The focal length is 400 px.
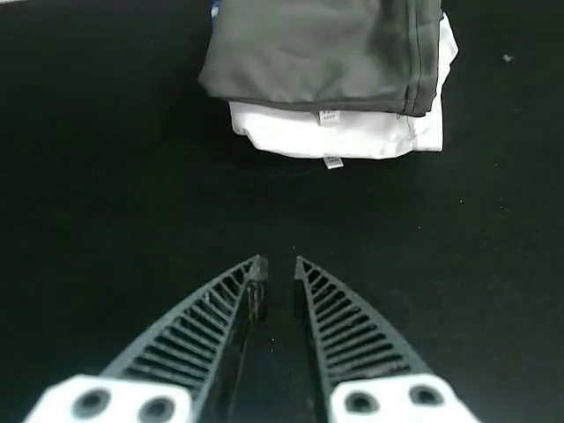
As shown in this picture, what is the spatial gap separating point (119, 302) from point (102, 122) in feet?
0.542

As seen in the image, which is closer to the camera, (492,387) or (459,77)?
(492,387)

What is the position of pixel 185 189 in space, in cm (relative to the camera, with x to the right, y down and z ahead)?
(-7.3, -1.2, 31.9)

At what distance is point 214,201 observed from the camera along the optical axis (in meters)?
0.313

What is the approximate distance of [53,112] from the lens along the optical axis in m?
0.360

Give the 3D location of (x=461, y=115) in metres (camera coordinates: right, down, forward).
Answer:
(0.160, -0.078, 0.349)

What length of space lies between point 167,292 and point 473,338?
20.5 cm

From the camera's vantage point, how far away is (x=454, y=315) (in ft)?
0.874

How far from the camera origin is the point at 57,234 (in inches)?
11.88

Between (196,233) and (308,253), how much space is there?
86 millimetres

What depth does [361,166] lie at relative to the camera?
0.324 metres

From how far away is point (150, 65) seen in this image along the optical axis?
38.8 centimetres

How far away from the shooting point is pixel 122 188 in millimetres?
320

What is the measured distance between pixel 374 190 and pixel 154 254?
173 millimetres

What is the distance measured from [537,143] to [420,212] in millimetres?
126

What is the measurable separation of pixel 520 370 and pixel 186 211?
25.0 centimetres

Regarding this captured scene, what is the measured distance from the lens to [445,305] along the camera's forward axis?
0.885 ft

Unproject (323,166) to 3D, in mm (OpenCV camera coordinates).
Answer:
(38, -32, 325)

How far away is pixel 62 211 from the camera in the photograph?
0.310 meters

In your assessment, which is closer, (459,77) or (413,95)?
(413,95)
